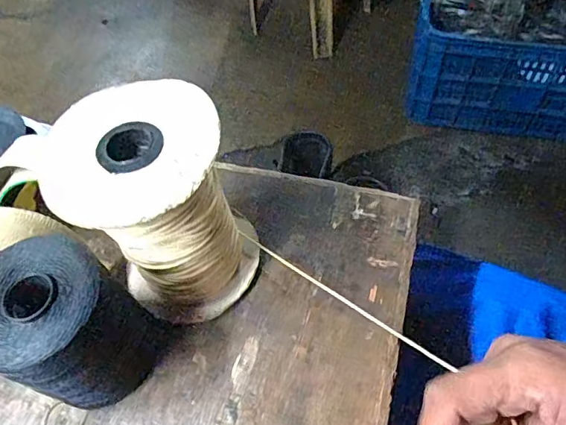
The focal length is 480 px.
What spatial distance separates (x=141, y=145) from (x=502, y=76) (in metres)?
1.114

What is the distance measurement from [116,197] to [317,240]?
0.178 m

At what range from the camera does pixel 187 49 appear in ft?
5.363

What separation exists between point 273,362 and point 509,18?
101.7cm

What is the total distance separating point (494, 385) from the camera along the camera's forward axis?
0.217 metres

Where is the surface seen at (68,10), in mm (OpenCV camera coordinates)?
(-761, -713, 1715)

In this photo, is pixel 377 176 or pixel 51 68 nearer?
pixel 377 176

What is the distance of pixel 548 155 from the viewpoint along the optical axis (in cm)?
128.1

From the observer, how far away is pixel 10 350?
0.822ft

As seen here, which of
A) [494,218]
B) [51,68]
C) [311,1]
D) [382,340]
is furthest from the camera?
[51,68]

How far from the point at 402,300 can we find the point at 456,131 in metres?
1.091

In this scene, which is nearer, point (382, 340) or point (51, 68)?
point (382, 340)

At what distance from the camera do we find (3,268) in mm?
278

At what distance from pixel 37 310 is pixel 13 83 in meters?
1.581

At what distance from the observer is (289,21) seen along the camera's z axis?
5.258ft

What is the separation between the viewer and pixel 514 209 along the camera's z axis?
1.276 metres

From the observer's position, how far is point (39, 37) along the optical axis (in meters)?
1.581

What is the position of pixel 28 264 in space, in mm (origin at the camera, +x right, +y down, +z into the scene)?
(-146, 30, 278)

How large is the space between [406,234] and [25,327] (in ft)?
0.882

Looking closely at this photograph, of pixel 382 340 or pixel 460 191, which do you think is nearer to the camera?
pixel 382 340

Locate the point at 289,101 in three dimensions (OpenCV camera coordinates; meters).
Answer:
(0.018, -0.318, 1.385)

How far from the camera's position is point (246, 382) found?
332 millimetres

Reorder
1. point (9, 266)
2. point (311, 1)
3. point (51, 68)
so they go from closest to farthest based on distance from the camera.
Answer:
point (9, 266)
point (311, 1)
point (51, 68)
